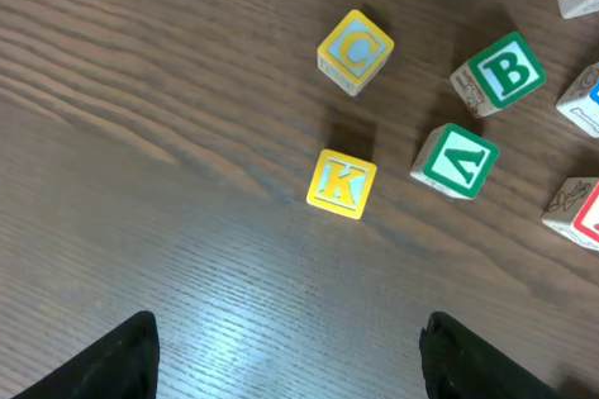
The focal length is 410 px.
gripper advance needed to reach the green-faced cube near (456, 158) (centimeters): 12.5
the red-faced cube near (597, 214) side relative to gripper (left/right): right
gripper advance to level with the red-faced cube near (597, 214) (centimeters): 10.8
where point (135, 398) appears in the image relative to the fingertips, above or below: below
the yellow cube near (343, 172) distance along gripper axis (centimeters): 12.5
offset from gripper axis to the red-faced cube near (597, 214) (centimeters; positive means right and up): [15.6, -2.9]
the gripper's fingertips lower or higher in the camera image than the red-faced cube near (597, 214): lower
